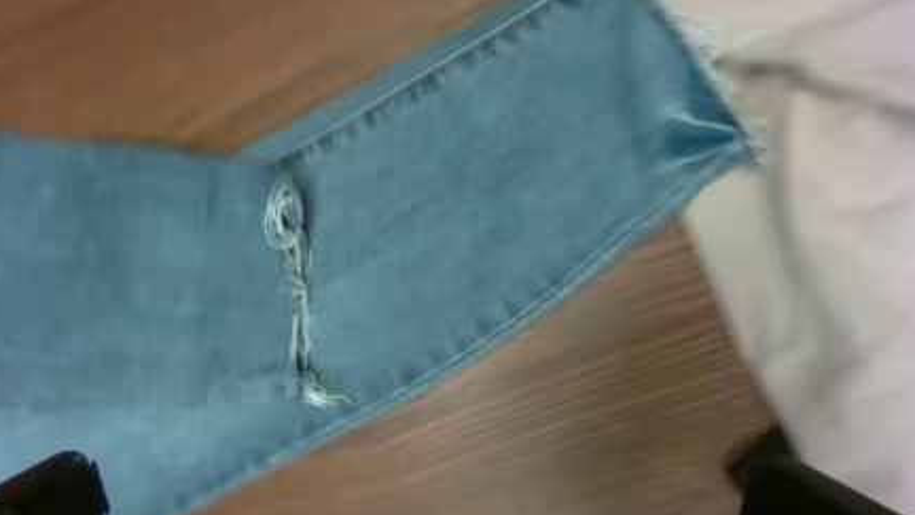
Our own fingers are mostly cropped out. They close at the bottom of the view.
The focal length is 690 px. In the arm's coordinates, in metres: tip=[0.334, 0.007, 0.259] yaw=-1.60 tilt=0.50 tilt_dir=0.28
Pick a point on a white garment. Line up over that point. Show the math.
White garment: at (901, 249)
Going straight down, the gripper lands at: (508, 331)
Offset right in the image ≈ 0.172 m
Offset up in the image ≈ 0.042 m
Image right, in the arm's axes = (cos(yaw), sin(yaw)) = (cos(-1.60), sin(-1.60)) = (-0.029, -1.000)
Image up, in the arm's axes = (-sin(yaw), cos(yaw)) = (1.000, -0.029)
Move = offset right × image right + offset up × image up = 0.172 × (-0.029, -1.000) + 0.042 × (1.000, -0.029) = (0.037, -0.173) m
Target = tip + move = (0.334, 0.007) + (0.037, -0.173) = (0.371, -0.166) m
Distance to move = √(0.037² + (-0.173)²) = 0.177 m
Lined up before moving (within 0.02 m)? 0.177 ≥ 0.02, so no
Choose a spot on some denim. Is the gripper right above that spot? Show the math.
Denim: at (30, 297)
Going straight down, the gripper lands at: (508, 331)
Offset right in the image ≈ -0.286 m
Offset up in the image ≈ 0.014 m
Image right, in the arm's axes = (cos(yaw), sin(yaw)) = (cos(-1.60), sin(-1.60)) = (-0.029, -1.000)
Image up, in the arm's axes = (-sin(yaw), cos(yaw)) = (1.000, -0.029)
Move = offset right × image right + offset up × image up = -0.286 × (-0.029, -1.000) + 0.014 × (1.000, -0.029) = (0.022, 0.286) m
Target = tip + move = (0.334, 0.007) + (0.022, 0.286) = (0.356, 0.293) m
Distance to move = √(0.022² + 0.286²) = 0.287 m
Lined up (within 0.02 m)? 0.287 ≥ 0.02, so no
